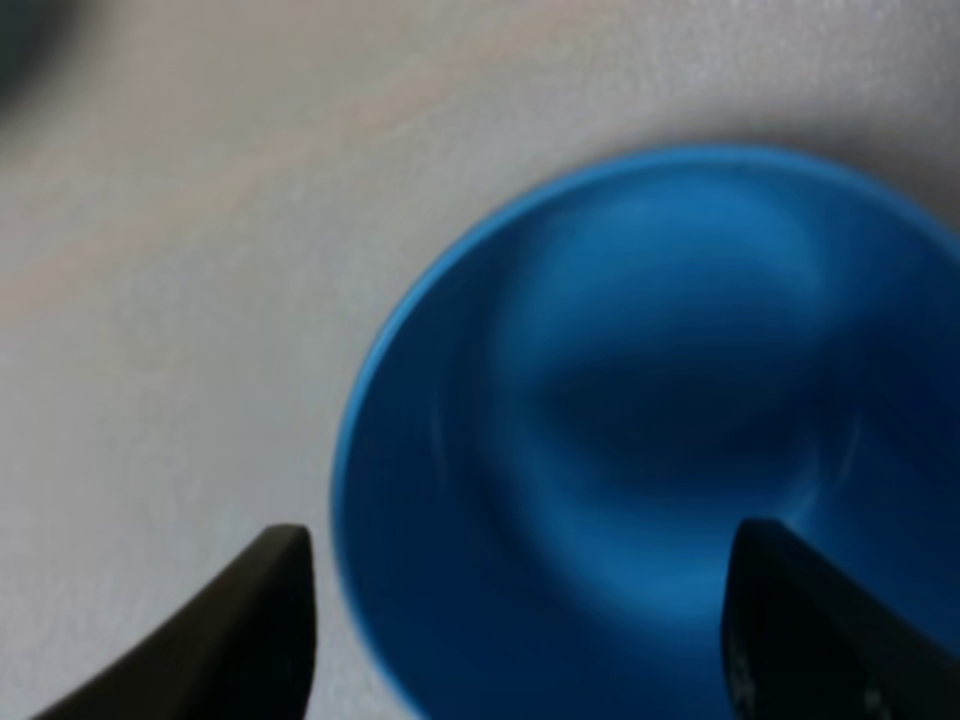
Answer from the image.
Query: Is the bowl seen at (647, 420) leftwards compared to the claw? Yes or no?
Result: no
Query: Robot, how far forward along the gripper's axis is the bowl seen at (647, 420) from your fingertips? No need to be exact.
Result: 7 centimetres
